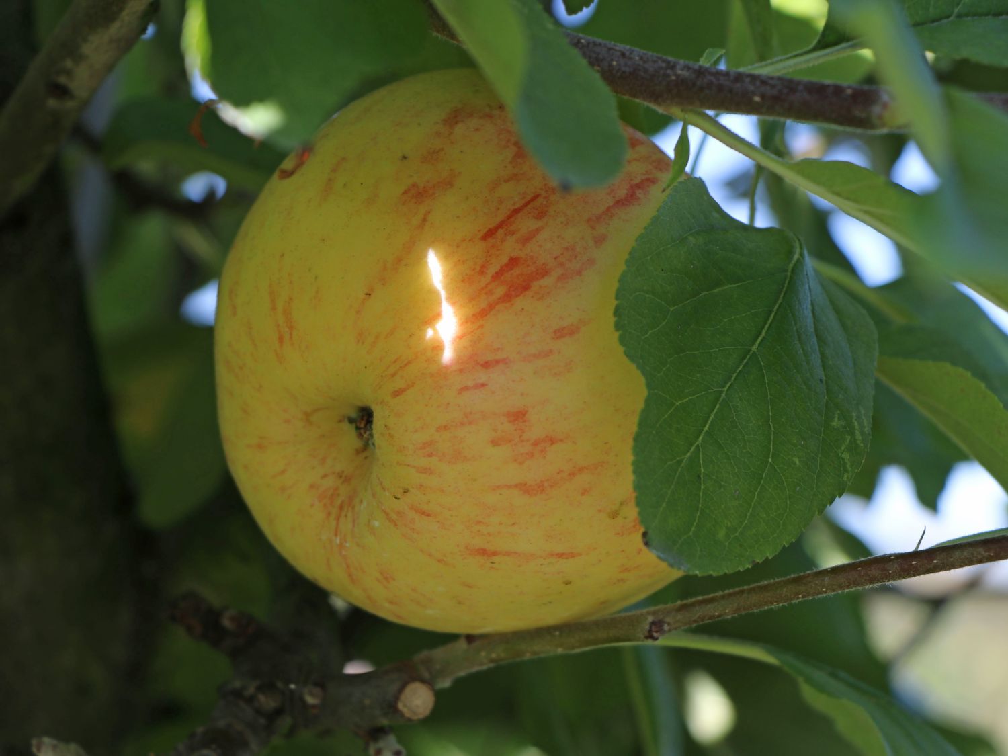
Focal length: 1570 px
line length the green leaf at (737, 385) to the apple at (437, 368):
3.9 cm.
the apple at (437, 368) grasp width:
7.6 cm.
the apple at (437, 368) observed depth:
20.9 cm.
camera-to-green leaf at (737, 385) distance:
20.6 cm.
